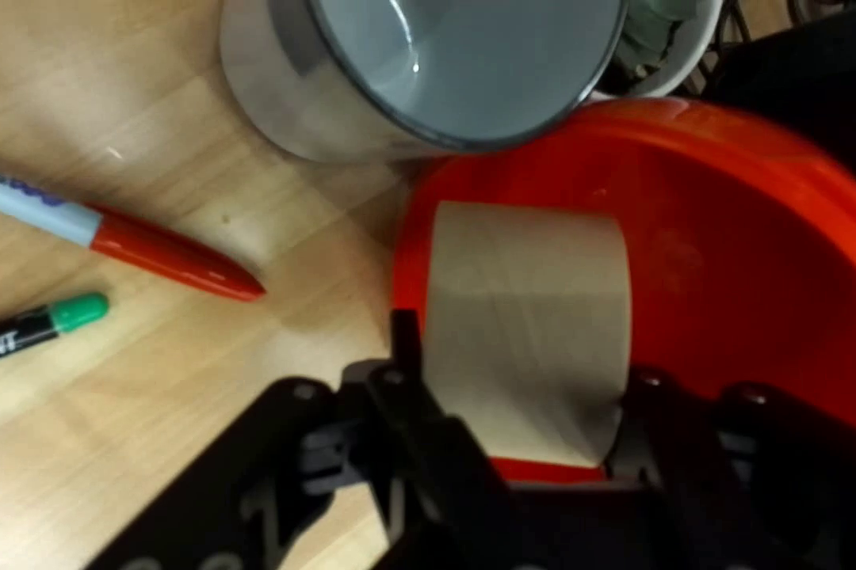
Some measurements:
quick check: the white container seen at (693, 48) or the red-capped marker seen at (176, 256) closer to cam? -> the red-capped marker
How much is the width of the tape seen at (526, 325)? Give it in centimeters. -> 4.3 cm
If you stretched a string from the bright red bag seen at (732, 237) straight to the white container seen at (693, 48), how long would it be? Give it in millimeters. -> 72 mm
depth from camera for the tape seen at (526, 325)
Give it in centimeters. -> 12.4 cm
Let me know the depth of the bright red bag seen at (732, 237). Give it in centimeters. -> 17.7 cm
